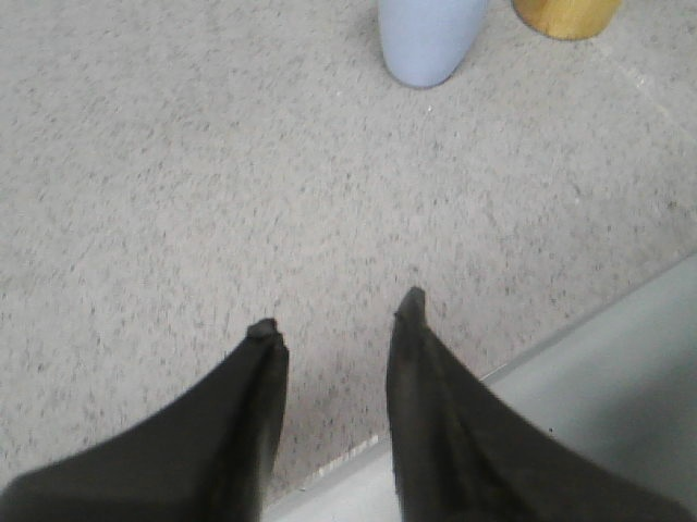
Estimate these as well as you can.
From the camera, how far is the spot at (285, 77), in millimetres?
405 millimetres.
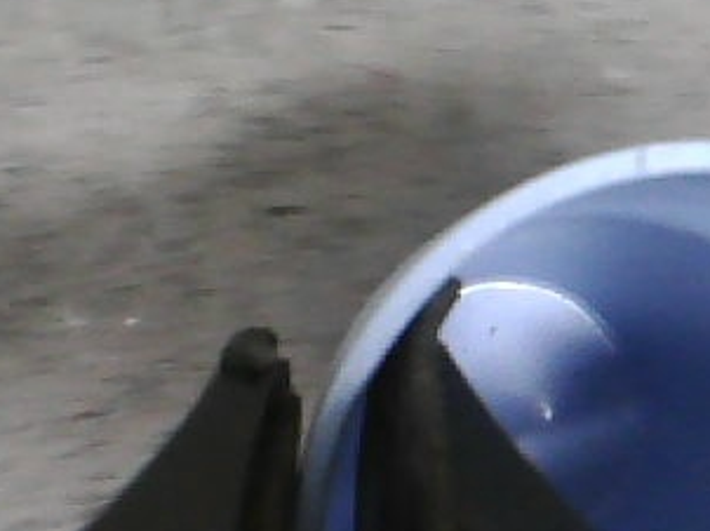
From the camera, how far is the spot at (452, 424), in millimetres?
100 millimetres.
